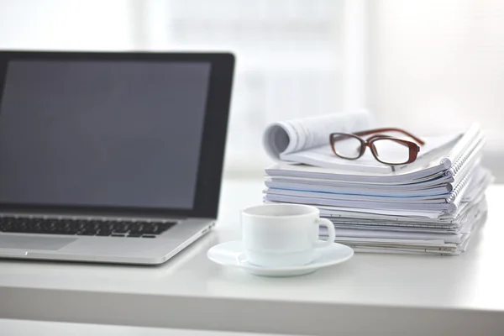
larger by longest dimension, the spiral notebook at pixel (x=406, y=172) vs the white cup at pixel (x=283, y=234):
spiral notebook
the saucer at pixel (x=240, y=260) longest visible dimension (meters):
0.16
far object the white cup at pixel (x=283, y=234) vs the eyeglasses at pixel (x=376, y=145):
eyeglasses
